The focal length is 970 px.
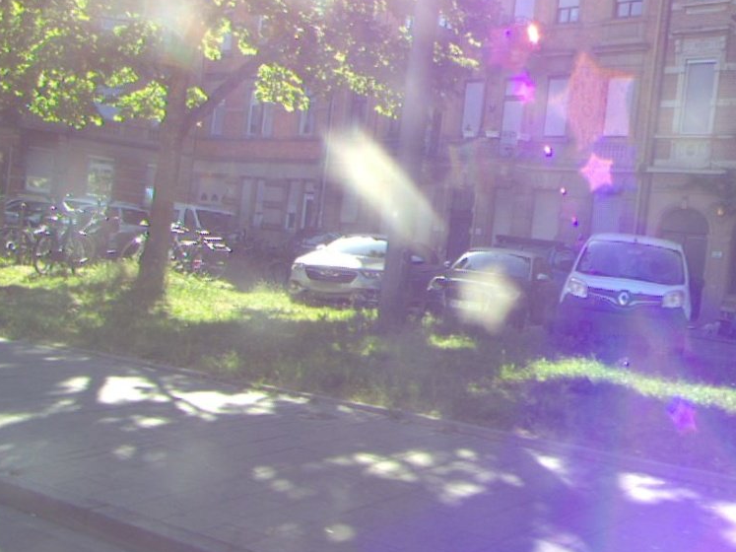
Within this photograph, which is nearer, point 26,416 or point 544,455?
point 544,455

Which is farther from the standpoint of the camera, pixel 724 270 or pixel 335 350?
pixel 724 270

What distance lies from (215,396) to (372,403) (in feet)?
4.27

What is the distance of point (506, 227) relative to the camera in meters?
32.7

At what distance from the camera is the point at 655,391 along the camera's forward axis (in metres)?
9.20

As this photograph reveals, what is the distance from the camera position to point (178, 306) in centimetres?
1502

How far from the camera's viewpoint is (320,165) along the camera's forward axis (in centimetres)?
4094

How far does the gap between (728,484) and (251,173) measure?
131ft

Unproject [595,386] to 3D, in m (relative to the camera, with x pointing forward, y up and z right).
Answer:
(9.50, -1.06, 2.26)

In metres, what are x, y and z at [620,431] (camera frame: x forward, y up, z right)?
(7.43, -1.18, 1.96)

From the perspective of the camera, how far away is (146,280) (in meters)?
17.4

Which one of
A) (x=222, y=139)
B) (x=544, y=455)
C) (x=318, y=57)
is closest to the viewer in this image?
(x=544, y=455)

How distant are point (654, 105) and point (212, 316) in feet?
60.9

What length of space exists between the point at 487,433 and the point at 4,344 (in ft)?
18.4

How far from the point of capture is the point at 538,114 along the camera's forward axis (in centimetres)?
3154

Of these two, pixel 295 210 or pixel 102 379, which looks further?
pixel 295 210

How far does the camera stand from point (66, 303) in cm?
1437

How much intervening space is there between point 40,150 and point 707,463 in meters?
44.9

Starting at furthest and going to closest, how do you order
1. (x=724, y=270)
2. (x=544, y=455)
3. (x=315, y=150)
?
(x=315, y=150), (x=724, y=270), (x=544, y=455)

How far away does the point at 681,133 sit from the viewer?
1068 inches

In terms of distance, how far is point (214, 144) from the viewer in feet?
156

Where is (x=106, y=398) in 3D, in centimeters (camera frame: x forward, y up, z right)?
(831, -93, -198)

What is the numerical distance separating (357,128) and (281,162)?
4463 mm
